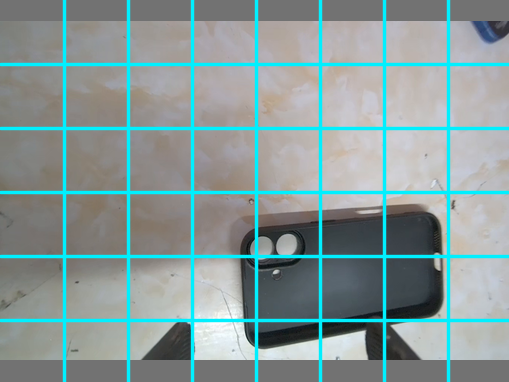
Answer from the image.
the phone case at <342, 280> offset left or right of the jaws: 48 millimetres to the right
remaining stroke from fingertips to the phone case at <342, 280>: 73 millimetres
